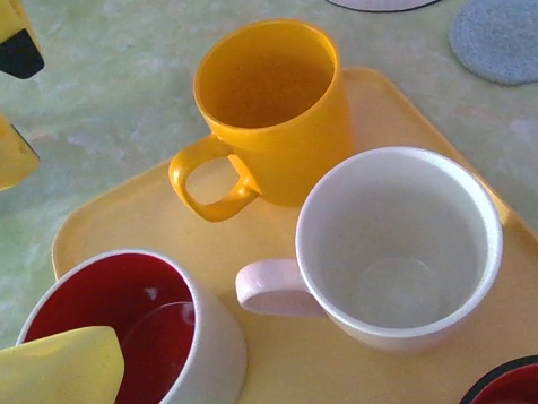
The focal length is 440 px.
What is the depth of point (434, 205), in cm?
21.2
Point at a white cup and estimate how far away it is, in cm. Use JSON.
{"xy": [399, 242], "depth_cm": 25.3}
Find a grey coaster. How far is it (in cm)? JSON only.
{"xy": [512, 36], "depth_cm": 35.6}
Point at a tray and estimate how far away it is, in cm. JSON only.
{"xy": [317, 385], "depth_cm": 24.3}
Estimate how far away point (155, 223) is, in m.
0.31
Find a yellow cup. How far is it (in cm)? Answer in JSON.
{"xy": [271, 101], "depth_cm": 30.7}
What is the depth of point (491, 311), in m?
0.25
